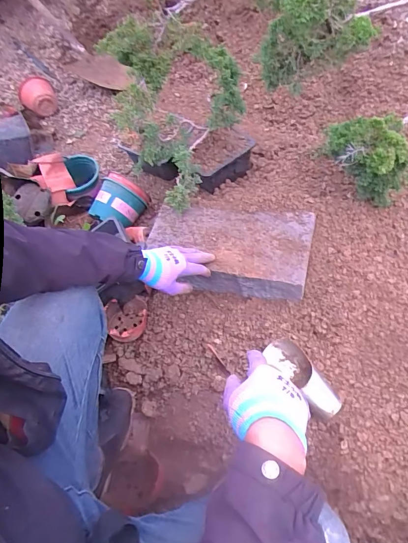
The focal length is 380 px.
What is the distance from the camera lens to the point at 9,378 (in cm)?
35.9

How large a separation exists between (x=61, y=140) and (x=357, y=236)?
1.094 m

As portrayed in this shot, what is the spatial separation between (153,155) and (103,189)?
165 mm

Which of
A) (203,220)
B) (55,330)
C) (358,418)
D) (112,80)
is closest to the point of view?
(55,330)

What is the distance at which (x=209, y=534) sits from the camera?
1.024 ft

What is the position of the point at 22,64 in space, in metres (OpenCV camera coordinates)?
(-0.799, -0.916, 1.685)

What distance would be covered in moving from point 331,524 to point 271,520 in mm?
99

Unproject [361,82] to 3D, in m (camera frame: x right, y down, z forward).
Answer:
(0.447, -0.538, 1.087)

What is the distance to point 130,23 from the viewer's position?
67.3cm

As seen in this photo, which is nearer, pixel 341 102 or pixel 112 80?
pixel 341 102

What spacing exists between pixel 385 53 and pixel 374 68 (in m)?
0.058

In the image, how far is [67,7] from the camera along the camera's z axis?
1776 millimetres

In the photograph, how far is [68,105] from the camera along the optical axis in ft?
4.906

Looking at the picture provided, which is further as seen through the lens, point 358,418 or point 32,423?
point 358,418

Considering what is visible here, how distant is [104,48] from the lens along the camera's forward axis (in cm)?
71.1

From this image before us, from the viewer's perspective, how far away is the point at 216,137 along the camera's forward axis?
0.998 metres

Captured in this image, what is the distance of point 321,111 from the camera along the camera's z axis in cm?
116.7

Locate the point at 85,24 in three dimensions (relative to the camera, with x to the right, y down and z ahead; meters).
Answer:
(-0.509, -1.059, 1.638)

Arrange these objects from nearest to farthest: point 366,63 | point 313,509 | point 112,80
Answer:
1. point 313,509
2. point 366,63
3. point 112,80

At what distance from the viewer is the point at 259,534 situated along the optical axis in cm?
30.2

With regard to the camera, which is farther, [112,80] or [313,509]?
[112,80]

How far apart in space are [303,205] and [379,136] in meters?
0.196

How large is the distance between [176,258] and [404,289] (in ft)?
1.514
